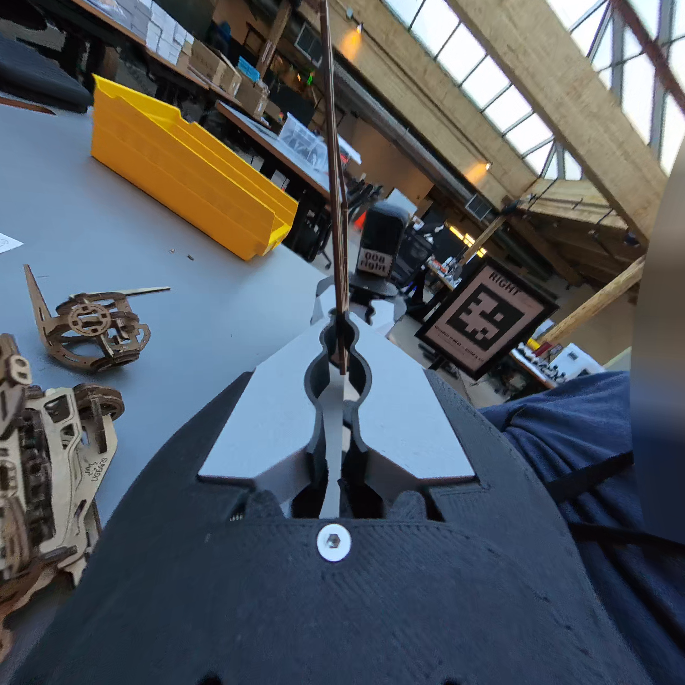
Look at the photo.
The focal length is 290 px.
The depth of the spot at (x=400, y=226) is 30.6 centimeters.
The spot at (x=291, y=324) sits 44.8 centimeters from the camera.
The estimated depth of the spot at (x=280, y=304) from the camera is 47.5 centimeters.
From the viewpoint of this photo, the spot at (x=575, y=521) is 22.7 centimeters away.
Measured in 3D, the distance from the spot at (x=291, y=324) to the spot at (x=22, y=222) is 29.7 centimeters.
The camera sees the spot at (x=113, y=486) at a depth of 17.3 centimeters.
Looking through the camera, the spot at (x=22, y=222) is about 26.9 centimeters away.
